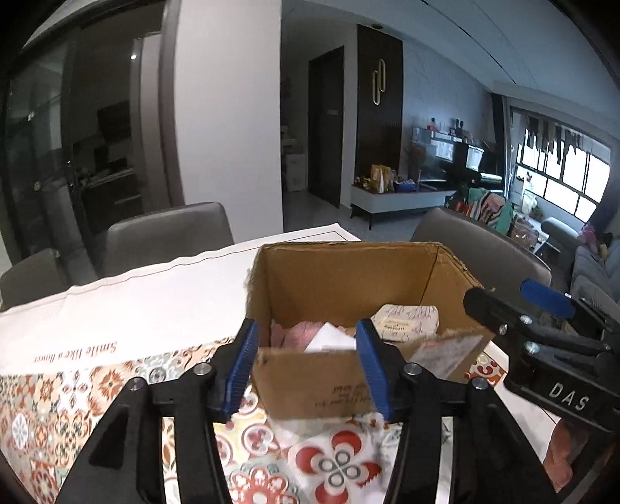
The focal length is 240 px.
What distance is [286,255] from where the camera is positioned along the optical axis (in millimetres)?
273

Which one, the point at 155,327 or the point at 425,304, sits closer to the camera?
the point at 425,304

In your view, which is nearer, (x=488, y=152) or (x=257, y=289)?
(x=257, y=289)

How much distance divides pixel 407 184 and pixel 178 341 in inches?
103.30

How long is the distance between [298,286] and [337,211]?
105.45 inches

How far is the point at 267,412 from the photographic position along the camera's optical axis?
21.7 cm

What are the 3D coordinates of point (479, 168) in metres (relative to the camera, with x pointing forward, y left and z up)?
(3.037, -2.934, 1.626)

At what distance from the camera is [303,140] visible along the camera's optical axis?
3267 mm

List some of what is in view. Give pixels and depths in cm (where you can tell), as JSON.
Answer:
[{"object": "cardboard box", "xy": [310, 382], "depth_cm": 17.2}, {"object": "pink cloth", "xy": [295, 333]}, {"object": "patterned pouch", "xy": [407, 323], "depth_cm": 26.9}]

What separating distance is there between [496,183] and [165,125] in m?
4.450

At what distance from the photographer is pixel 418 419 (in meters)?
0.054

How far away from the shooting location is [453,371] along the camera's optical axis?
0.197m

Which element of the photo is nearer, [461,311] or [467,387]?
[467,387]

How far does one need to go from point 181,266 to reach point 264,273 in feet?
1.107

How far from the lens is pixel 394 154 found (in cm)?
247.6

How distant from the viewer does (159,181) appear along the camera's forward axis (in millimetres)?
1159

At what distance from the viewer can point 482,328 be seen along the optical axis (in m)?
0.157

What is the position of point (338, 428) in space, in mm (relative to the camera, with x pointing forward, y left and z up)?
(223, -36, -187)
